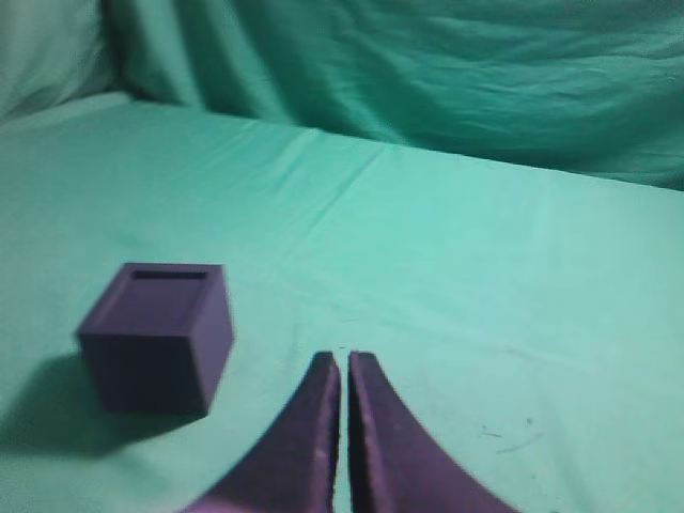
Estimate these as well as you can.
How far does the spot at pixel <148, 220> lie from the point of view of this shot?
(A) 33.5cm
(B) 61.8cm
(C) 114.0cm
B

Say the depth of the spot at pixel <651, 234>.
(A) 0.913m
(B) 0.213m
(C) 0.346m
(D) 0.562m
D

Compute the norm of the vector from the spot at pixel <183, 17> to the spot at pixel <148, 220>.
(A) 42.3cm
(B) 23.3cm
A

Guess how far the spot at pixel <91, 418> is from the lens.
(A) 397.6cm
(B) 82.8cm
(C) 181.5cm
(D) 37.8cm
D

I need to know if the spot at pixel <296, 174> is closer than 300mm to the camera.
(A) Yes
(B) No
B

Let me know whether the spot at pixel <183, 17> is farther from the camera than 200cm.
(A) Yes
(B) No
B

